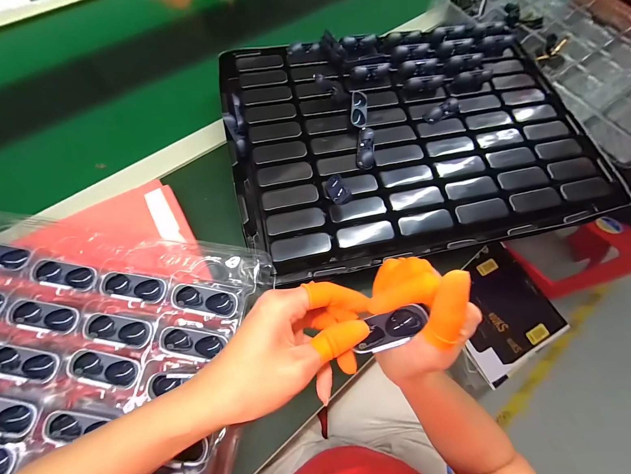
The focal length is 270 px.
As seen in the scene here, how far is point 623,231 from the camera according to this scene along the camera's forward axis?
0.720 m

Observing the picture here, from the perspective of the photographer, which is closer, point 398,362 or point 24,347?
point 398,362

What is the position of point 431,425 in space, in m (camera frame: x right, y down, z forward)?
(0.118, 0.192, 0.274)

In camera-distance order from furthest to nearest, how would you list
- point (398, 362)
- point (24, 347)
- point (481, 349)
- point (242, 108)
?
point (481, 349) > point (242, 108) > point (24, 347) > point (398, 362)

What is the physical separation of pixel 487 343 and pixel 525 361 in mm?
111

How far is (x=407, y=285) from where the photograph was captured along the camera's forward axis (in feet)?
0.569

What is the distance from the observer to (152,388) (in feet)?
0.736

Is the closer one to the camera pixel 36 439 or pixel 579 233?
pixel 36 439

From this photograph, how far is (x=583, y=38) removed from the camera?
532mm

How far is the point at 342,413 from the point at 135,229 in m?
0.440

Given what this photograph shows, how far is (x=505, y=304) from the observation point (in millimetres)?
890

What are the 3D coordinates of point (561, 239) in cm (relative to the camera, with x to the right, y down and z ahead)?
(106.8, 1.1, 116.8)

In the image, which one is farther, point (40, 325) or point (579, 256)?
point (579, 256)

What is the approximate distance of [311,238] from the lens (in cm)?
29.4

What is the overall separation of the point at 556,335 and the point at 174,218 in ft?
3.757

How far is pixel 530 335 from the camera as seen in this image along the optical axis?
86.8cm

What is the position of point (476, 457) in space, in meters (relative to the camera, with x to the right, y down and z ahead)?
(0.166, 0.226, 0.276)

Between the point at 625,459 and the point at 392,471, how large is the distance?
1.811 m

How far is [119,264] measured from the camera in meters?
0.267

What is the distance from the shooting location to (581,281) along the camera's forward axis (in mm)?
1031

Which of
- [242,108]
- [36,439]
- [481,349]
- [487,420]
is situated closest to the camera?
[36,439]

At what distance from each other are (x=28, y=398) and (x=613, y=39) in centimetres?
94.8

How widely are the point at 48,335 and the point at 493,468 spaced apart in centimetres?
44.6
